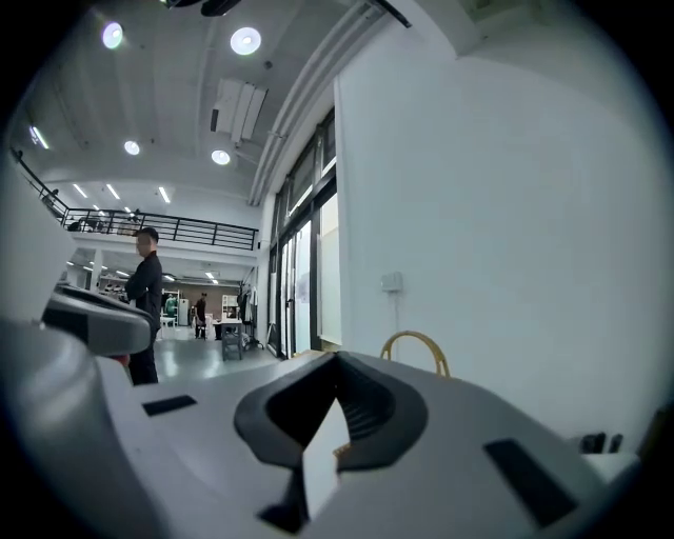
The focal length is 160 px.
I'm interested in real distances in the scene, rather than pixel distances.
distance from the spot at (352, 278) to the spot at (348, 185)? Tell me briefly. 67 cm
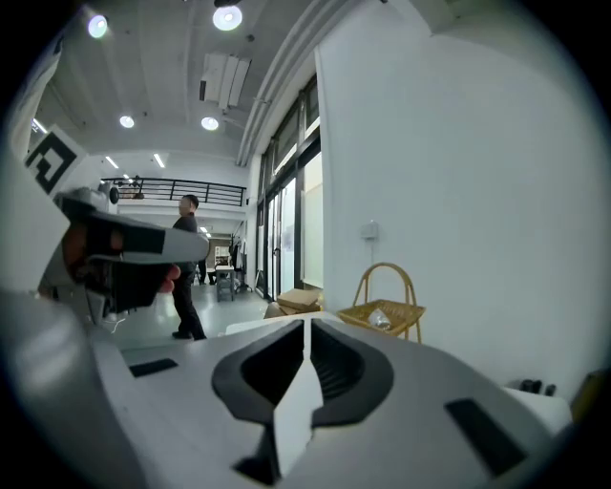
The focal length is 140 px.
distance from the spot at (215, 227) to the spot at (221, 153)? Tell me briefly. 295 cm
